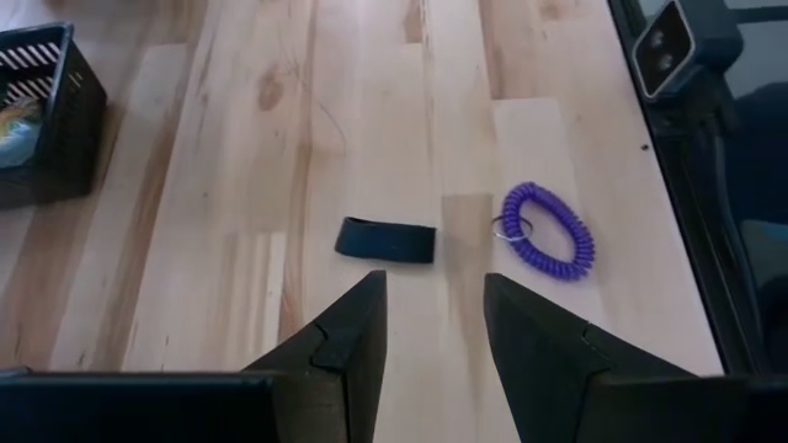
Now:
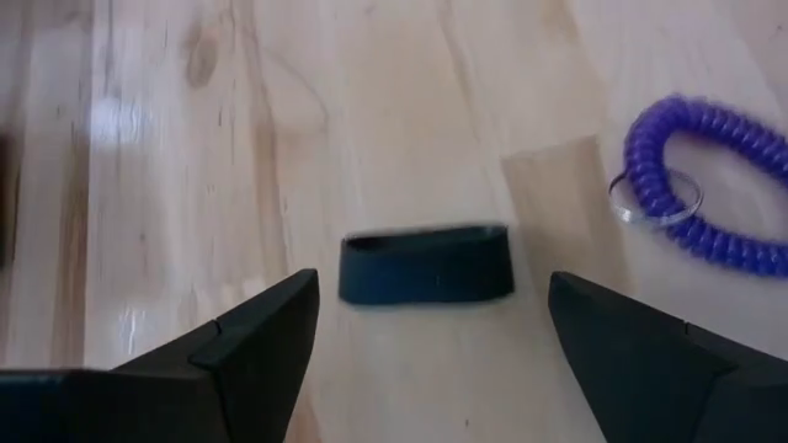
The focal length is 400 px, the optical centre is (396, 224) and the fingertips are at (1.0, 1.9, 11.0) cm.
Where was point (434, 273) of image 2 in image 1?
[393, 243]
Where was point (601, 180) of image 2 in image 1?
[490, 217]
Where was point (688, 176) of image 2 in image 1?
[529, 221]
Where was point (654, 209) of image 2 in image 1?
[509, 234]
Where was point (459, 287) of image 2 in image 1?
[405, 252]
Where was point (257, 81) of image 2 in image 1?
[306, 117]
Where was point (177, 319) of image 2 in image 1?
[222, 249]
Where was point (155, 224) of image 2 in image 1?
[217, 188]
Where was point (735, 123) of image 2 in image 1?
[555, 202]
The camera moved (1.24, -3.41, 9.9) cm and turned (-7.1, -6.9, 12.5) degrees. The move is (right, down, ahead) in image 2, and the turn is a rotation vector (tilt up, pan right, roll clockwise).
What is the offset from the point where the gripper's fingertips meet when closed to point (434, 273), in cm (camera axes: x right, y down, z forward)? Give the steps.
In image 1: (393, 243)
Lens distortion: small
With the camera's turn undone = (393, 243) rotated by (7.1, 6.9, -12.5) degrees = (440, 189)
Parallax in y = 189 - 273 = -84 px
Pixels from centre = 189 - 224 = -35 px
Depth = (focal length × move down - pixels from centre × move ahead) / parallax = (400 × (-3.41) - (-35) × 9.9) / (-84) = (-1364 - (-346.5)) / (-84) = -1017.5 / (-84) = 12.1 cm
Right of the camera = (x - centre x) × depth / focal length = (434 - 396) × 12.1 / 400 = 1.1 cm
Down from the camera = (y - centre y) × depth / focal length = (273 - 224) × 12.1 / 400 = 1.5 cm
Offset = (right, down, depth) - fingertips = (1.1, 1.5, 12.1) - (1.0, 1.9, 11.0) = (0.1, -0.4, 1.1) cm
Between the fingers? maybe
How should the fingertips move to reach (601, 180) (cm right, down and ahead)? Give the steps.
In image 1: (490, 217)
Lens distortion: small
With the camera's turn undone = (490, 217) rotated by (7.1, 6.9, -12.5) degrees = (534, 139)
Parallax in x = 534 - 601 = -67 px
Pixels from centre = 534 - 396 = 138 px
Depth = (focal length × move right - pixels from centre × move ahead) / parallax = (400 × 1.24 - 138 × 9.9) / (-67) = (496 - 1366.2) / (-67) = -870.2 / (-67) = 13.0 cm
Right of the camera = (x - centre x) × depth / focal length = (601 - 396) × 13.0 / 400 = 6.7 cm
Down from the camera = (y - centre y) × depth / focal length = (180 - 224) × 13.0 / 400 = -1.4 cm
Offset = (right, down, depth) - fingertips = (6.7, -1.4, 13.0) - (1.0, 1.9, 11.0) = (5.7, -3.3, 2.0) cm
Between the fingers? no
